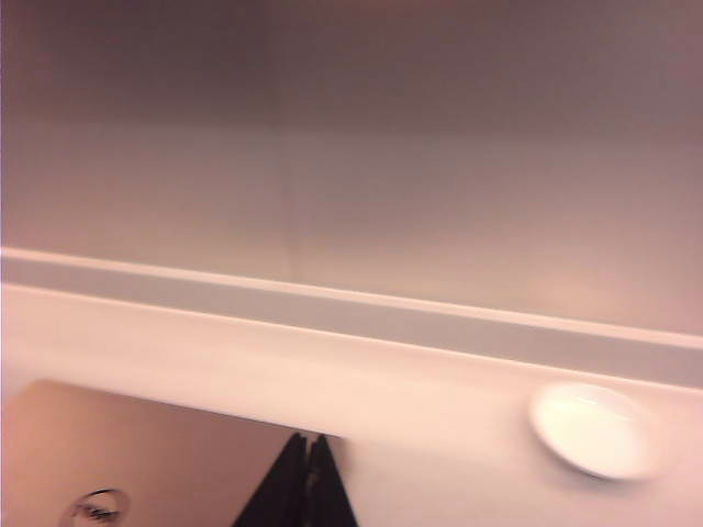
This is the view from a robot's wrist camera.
Question: For the log: distance between pixel x=13, y=436 and the lid @ x=142, y=449?
Answer: ~11.6 cm

Question: Tell me the distance from the viewpoint to the small white dish @ x=592, y=429.
Answer: ~43.7 cm

Question: I want to know how far the lid @ x=142, y=449 is from the camera.
Answer: ~40.8 cm

Question: Tell me if pixel x=647, y=342 is nearer to the camera than 30 cm. Write 1 for yes and 0 for no.
Answer: 0

Question: Camera-to-pixel x=4, y=329 range?
Answer: ~59.1 cm

Question: depth from camera for pixel x=230, y=182
Answer: ~53.8 cm

Question: At what distance from the camera does pixel x=101, y=159 appear?
Answer: ~56.7 cm

